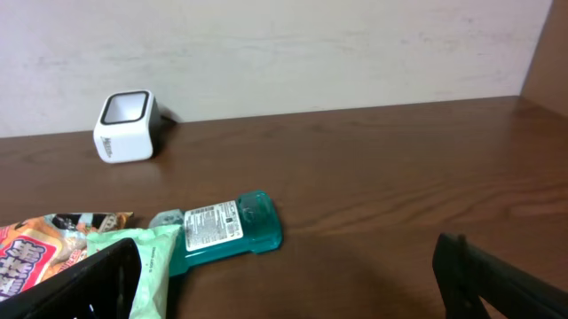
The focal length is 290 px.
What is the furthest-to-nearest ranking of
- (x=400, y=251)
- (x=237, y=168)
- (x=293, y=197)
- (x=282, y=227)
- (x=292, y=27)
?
1. (x=292, y=27)
2. (x=237, y=168)
3. (x=293, y=197)
4. (x=282, y=227)
5. (x=400, y=251)

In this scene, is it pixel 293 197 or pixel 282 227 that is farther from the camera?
pixel 293 197

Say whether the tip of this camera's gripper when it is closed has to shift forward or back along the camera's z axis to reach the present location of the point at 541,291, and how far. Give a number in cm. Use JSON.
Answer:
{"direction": "back", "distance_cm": 3.4}

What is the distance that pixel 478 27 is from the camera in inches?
20.42

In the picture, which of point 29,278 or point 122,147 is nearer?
point 29,278

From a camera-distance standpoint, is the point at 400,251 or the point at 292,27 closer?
the point at 400,251

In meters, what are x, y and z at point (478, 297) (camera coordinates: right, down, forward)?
(0.055, 0.039, 0.080)

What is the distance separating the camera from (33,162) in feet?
1.625

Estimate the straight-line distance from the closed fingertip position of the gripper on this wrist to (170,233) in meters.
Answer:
0.206

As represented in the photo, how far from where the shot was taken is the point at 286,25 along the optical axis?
1.653 feet

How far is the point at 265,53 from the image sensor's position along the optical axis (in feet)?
1.726

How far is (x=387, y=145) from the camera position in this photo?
17.94 inches

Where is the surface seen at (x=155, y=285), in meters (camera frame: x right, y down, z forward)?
(-0.102, 0.104, 0.233)

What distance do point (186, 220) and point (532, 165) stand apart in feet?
1.479

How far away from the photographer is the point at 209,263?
0.289 meters

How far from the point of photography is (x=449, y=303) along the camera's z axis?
0.088 m

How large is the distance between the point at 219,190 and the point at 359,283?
0.216 meters

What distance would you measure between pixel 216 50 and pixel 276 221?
0.361 m

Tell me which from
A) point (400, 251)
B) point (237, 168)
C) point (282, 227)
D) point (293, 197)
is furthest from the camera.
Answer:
point (237, 168)

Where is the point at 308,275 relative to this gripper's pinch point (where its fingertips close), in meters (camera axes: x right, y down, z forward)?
(0.025, 0.074, 0.174)

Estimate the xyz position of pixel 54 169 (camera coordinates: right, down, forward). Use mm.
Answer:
(-373, 19, 469)

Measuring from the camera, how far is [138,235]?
0.268 meters

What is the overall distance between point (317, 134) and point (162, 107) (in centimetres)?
31.3

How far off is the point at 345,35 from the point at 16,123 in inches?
26.58

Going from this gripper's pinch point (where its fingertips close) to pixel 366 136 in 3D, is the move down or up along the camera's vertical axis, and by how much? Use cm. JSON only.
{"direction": "up", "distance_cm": 7.1}

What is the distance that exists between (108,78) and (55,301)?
0.581 m

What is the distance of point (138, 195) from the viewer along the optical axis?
394mm
